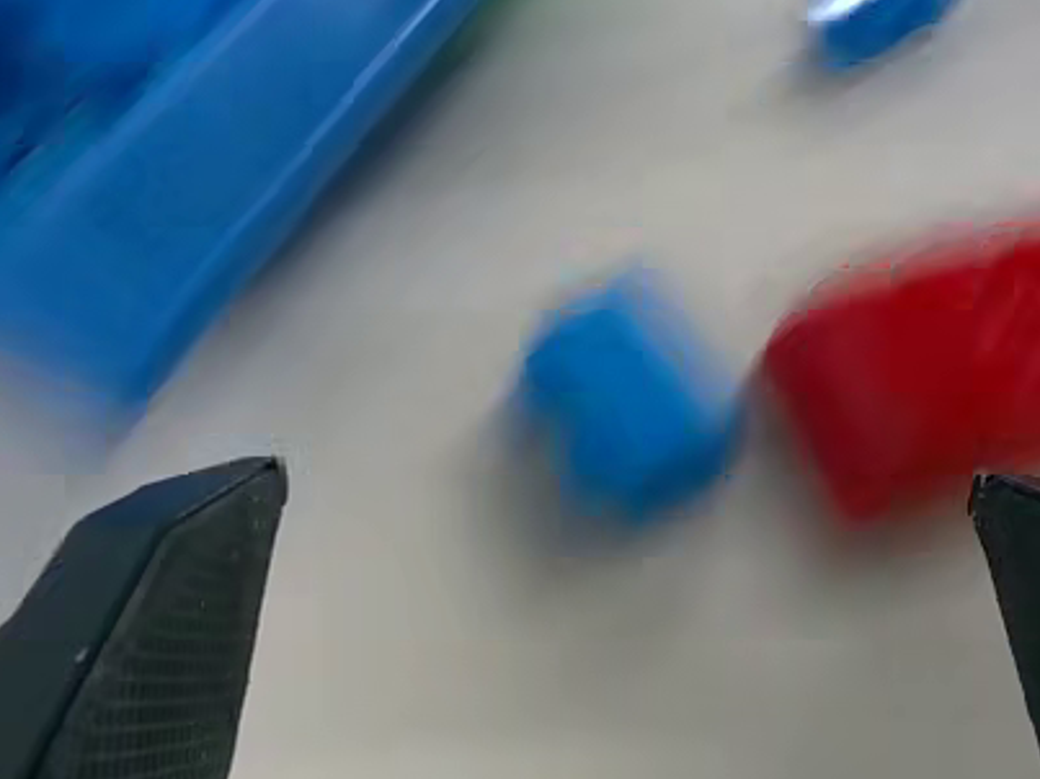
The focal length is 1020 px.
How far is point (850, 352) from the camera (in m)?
0.142
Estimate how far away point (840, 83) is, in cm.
19.7
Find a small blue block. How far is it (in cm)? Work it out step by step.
Location: (628, 406)
Endpoints: (552, 312), (697, 493)
Size in pixels = √((697 - 552)² + (493 - 312)²) = 232 px
Physical size ≈ 3.6 cm
Distance = focal length · physical size / size in pixels = 1020 · 3.6 / 232 = 15.8 cm
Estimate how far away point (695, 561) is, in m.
0.143
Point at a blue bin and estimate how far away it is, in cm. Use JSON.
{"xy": [120, 205], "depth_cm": 14.8}
